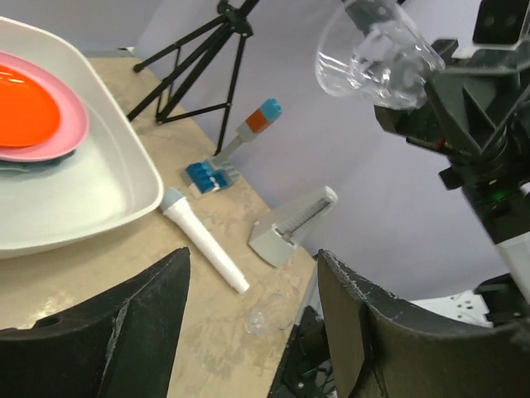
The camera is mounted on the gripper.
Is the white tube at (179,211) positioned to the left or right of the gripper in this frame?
left
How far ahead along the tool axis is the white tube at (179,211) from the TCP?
11.2in
